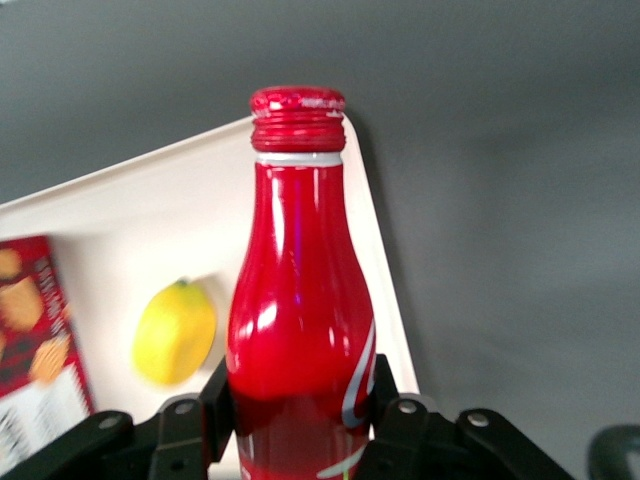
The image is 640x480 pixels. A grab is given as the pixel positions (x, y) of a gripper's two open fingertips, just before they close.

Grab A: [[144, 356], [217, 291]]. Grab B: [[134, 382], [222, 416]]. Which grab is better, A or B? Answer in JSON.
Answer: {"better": "A", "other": "misses"}

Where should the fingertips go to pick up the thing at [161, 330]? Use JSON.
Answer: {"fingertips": [[158, 287], [225, 321]]}

